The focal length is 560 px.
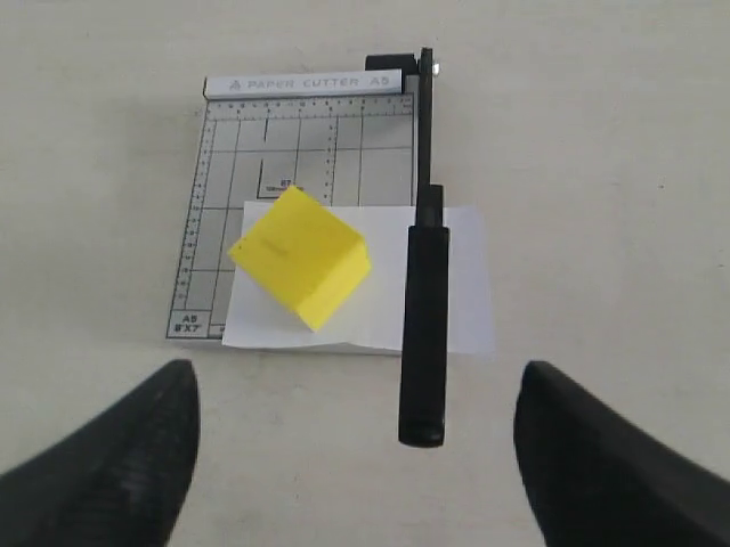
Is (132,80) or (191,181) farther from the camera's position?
(132,80)

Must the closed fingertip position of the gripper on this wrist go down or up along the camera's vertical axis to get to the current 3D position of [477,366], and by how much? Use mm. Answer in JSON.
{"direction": "down", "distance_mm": 54}

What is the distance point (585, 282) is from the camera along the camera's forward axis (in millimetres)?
410

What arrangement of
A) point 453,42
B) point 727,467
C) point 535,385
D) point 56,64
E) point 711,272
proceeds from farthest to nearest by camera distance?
point 56,64 → point 453,42 → point 711,272 → point 727,467 → point 535,385

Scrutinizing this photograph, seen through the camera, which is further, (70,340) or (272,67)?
(272,67)

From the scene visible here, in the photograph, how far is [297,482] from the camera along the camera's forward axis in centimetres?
38.9

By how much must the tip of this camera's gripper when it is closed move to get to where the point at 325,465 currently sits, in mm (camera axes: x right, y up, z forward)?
(-23, -120, 269)

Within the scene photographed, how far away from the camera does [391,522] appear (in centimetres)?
37.3

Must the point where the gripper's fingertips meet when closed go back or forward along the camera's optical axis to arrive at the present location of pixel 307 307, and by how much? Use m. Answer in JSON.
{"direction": "forward", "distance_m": 0.220}

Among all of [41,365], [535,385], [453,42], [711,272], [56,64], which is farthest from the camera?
[56,64]

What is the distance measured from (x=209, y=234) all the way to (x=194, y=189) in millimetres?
42

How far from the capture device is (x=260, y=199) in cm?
43.0

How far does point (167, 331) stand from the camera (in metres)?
0.401

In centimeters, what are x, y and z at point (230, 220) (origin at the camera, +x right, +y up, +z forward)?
(-9.7, 1.6, 42.7)

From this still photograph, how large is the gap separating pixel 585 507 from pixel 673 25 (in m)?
0.505

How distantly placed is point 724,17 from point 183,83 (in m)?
0.475

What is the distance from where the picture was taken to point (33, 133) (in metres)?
0.530

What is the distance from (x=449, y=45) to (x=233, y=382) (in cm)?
34.1

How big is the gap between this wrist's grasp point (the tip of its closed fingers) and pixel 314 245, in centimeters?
22.6

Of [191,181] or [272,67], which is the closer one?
[191,181]

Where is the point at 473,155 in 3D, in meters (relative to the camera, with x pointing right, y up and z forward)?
(0.093, 0.070, 0.461)

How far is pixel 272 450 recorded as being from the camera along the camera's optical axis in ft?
1.308

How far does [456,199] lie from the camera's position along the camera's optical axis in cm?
44.8

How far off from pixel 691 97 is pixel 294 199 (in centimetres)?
33.1

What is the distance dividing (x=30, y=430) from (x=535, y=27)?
0.525 m

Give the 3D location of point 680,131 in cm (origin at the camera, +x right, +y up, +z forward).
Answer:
(24.9, 8.6, 44.2)

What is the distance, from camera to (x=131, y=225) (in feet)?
1.571
